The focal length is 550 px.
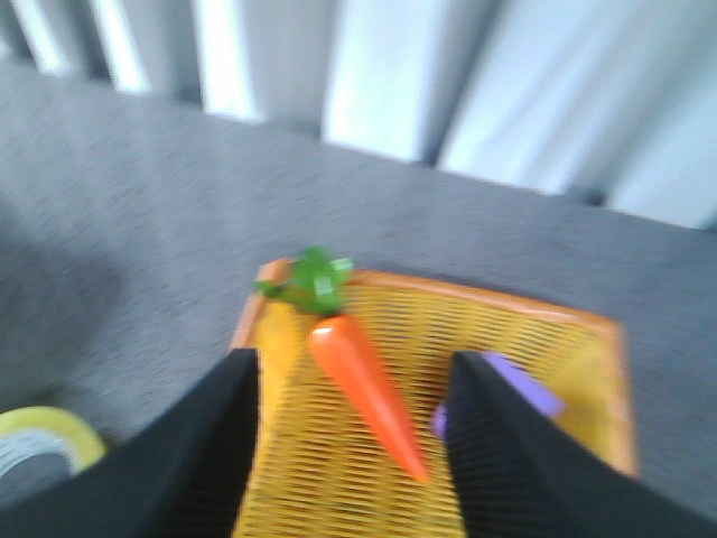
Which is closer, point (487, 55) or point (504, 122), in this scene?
point (487, 55)

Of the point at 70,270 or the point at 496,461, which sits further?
the point at 70,270

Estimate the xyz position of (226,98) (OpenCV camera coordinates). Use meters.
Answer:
(-0.136, -0.167, 0.587)

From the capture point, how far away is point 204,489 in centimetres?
6.5

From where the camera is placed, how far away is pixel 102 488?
2.52 inches

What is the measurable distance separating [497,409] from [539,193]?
1.780ft

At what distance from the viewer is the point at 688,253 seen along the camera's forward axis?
1.860 ft

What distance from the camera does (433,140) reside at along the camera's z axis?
1.908 ft

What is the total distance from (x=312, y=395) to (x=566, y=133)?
335 millimetres

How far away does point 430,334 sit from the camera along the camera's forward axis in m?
0.456

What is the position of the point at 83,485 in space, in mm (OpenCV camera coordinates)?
(-32, 27, 65)

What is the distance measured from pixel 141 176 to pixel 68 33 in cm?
16.2

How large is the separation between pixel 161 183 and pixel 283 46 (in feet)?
0.587

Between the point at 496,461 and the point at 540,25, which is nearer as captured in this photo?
the point at 496,461

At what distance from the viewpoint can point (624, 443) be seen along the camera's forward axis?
39.1 cm

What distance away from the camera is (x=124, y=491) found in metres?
0.063

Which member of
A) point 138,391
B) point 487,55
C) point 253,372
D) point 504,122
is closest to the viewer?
point 253,372

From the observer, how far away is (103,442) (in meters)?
0.417

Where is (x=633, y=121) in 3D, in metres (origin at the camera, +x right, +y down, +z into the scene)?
(0.258, -0.125, 0.516)

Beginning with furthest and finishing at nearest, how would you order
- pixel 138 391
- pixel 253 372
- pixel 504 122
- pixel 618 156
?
1. pixel 618 156
2. pixel 504 122
3. pixel 138 391
4. pixel 253 372

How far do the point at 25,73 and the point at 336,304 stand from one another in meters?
0.449

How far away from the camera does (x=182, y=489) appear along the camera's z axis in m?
0.066

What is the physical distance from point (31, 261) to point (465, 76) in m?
0.422
